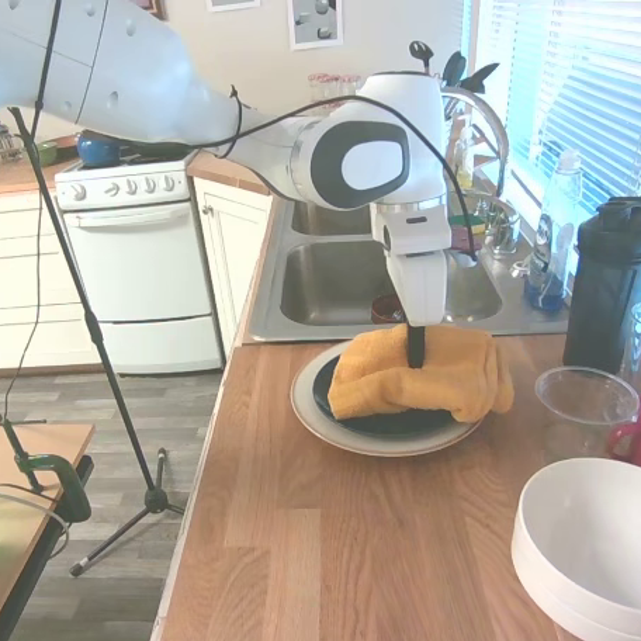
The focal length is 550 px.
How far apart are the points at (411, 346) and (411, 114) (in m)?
0.28
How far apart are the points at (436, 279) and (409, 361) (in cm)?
16.8
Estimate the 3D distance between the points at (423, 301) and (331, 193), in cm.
15.1
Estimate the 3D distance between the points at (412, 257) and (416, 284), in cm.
2.9
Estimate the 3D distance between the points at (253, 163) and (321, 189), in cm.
12.0
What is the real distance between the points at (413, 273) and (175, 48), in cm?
31.1
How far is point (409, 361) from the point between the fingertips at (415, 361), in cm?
1.3
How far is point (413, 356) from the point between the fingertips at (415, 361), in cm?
1.7
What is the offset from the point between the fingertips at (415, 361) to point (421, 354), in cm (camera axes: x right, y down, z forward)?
0.3, -1.0, -1.6
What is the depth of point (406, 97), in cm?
55.3
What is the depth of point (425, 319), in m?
0.59
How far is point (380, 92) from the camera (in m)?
0.55
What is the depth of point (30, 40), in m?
0.41
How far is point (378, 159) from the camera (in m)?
0.54
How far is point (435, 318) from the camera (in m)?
0.59
